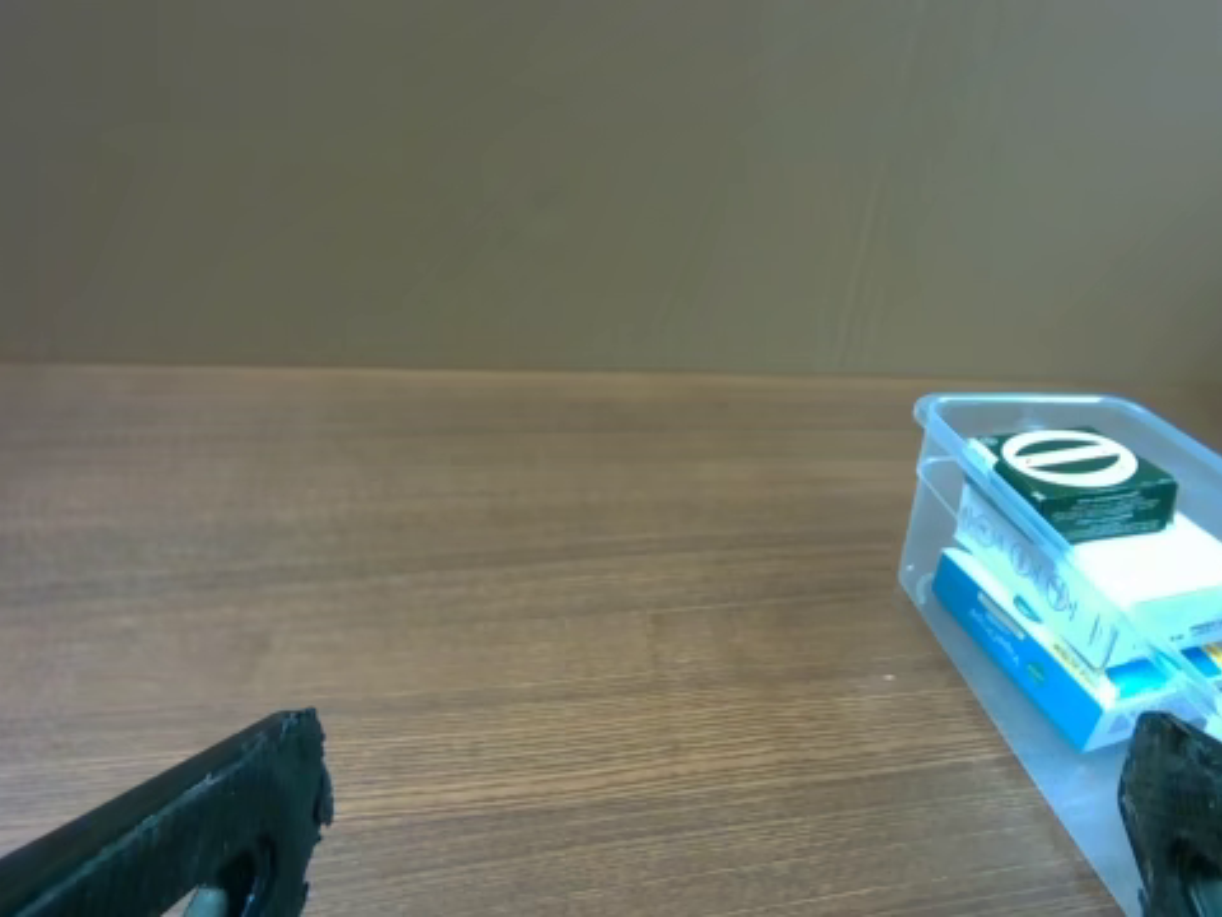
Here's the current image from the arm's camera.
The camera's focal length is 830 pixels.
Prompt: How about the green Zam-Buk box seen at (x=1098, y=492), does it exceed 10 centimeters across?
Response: No

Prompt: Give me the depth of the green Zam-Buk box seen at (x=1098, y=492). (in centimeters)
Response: 33.9

